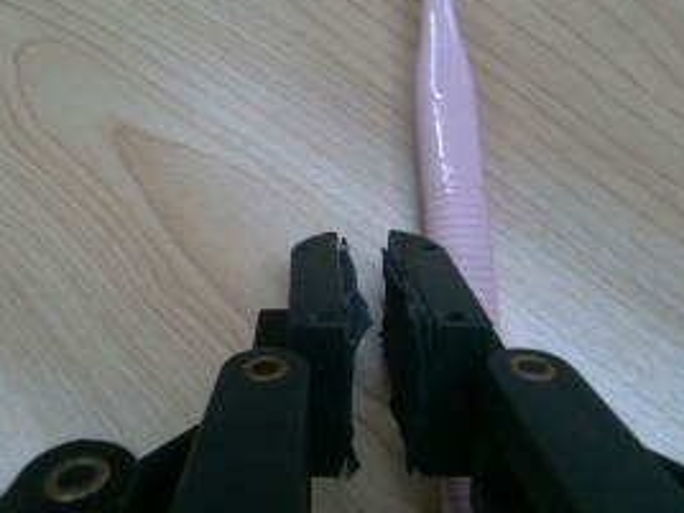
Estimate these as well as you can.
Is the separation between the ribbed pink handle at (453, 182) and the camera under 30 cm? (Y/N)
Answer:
Y.
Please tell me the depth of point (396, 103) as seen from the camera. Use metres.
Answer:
About 0.131 m.
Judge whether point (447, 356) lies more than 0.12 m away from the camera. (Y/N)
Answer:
N.
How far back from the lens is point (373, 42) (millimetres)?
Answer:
About 137 mm.
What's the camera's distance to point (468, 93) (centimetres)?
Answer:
About 12.9 cm.
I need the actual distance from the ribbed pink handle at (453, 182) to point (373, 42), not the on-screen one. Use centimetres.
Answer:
About 4.3 cm.
